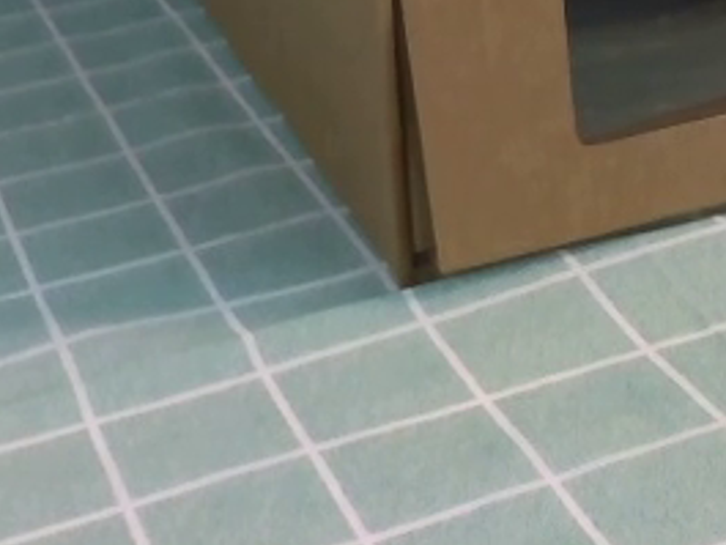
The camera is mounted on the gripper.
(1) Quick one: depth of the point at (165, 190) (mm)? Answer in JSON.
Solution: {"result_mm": 541}
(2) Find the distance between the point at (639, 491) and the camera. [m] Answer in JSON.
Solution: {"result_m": 0.389}
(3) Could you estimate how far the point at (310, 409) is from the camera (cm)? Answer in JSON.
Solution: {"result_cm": 42.8}
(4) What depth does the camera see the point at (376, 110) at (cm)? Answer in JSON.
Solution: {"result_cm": 45.4}
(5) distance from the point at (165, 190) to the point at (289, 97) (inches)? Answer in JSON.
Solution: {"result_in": 2.1}
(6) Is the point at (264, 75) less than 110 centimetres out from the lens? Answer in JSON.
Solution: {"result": true}
